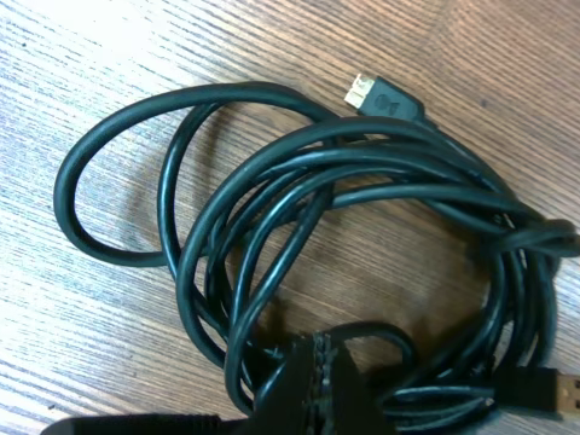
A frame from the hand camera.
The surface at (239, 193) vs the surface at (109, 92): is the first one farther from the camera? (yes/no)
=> No.
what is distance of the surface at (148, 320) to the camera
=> 16.1 centimeters.
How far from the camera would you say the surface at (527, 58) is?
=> 14.4 centimeters.
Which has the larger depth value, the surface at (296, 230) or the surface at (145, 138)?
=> The surface at (145, 138).
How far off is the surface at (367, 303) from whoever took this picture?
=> 16.0 centimeters.
